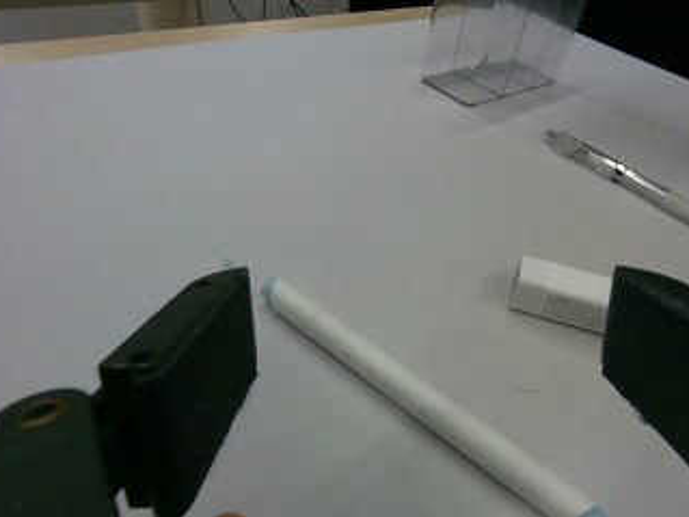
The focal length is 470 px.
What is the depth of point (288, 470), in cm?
15.0
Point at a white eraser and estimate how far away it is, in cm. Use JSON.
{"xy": [562, 295], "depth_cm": 20.1}
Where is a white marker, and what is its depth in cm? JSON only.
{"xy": [411, 399], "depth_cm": 16.6}
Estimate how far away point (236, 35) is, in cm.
47.4
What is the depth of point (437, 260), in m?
0.234
